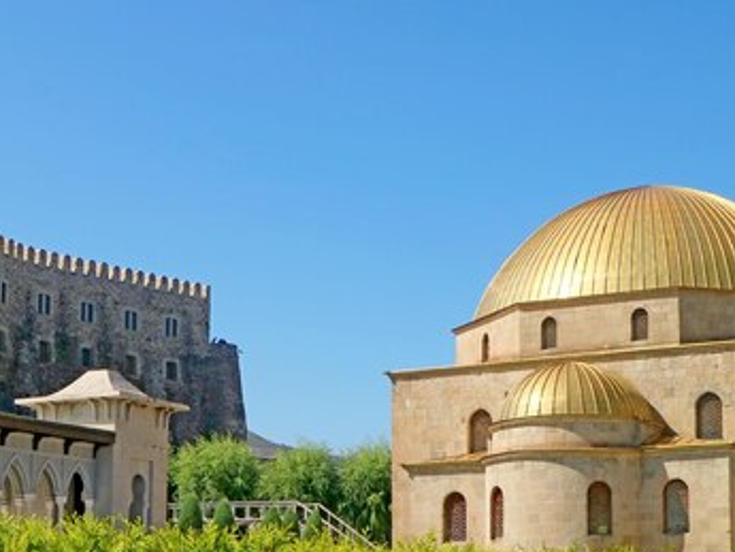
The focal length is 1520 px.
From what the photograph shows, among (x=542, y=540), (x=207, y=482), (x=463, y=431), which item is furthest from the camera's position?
(x=207, y=482)

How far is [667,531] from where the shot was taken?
119 ft

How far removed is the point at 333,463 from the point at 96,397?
1032 inches

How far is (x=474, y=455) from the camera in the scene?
4061cm

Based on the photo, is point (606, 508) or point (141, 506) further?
point (141, 506)

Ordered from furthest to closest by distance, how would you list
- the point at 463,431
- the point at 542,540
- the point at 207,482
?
1. the point at 207,482
2. the point at 463,431
3. the point at 542,540

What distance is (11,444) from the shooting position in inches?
1591

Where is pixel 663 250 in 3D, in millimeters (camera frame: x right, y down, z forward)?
(7762, -672, 40289)

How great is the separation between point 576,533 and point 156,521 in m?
14.2

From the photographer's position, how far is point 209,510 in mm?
59641

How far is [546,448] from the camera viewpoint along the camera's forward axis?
3580 cm

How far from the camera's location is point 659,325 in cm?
3960

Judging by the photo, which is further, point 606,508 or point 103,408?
point 103,408

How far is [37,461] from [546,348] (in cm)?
1417

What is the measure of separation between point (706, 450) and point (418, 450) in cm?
953

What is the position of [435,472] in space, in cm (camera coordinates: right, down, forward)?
(178, 514, 3996)

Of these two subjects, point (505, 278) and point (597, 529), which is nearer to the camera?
point (597, 529)

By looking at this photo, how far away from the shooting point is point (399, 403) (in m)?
43.3

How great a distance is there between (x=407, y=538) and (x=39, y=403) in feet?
38.9

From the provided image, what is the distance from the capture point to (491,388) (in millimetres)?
41445

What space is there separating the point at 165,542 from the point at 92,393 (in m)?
32.3

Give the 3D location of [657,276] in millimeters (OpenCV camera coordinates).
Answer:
(7535, -1, 39967)

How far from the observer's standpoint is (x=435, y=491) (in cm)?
3993
